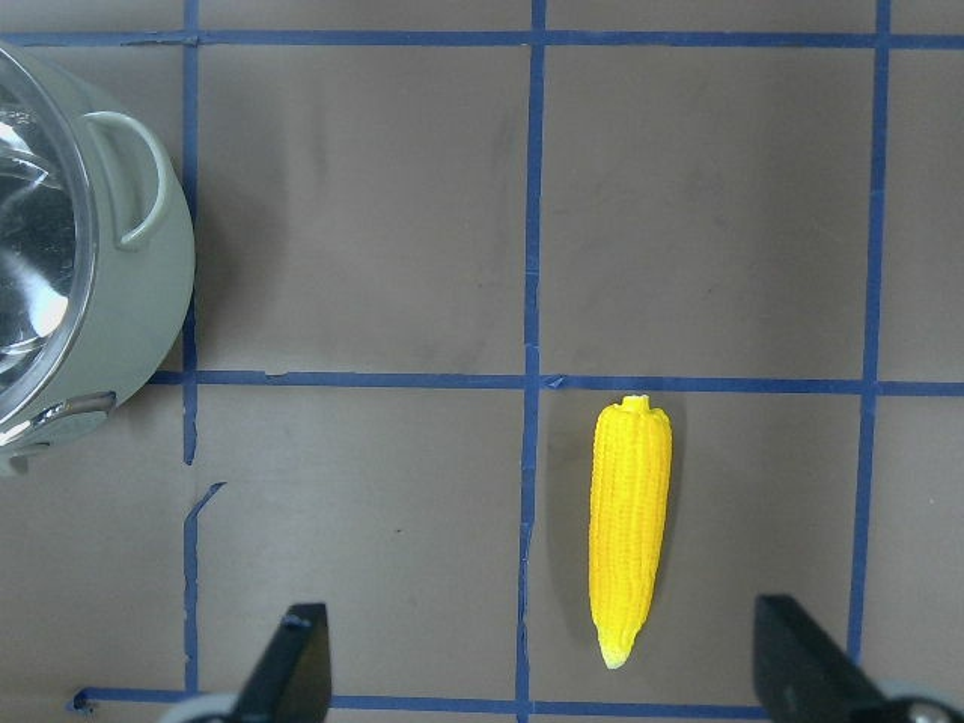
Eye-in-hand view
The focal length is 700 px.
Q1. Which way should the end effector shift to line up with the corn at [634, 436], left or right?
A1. Right.

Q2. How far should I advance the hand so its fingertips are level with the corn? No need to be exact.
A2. 292mm.

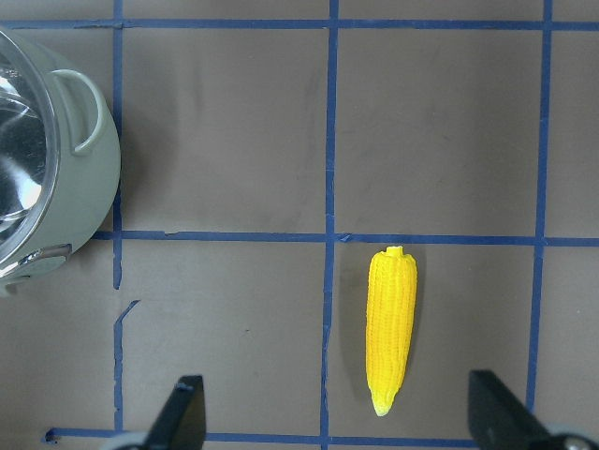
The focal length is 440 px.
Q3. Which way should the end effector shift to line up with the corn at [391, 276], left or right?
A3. Right.

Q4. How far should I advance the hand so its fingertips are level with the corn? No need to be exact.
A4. 292mm.

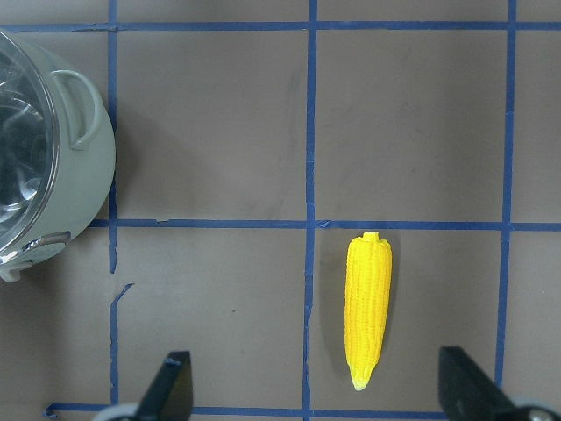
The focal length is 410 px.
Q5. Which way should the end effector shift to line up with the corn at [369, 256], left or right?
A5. Right.

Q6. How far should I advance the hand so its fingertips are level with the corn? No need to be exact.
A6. 294mm.

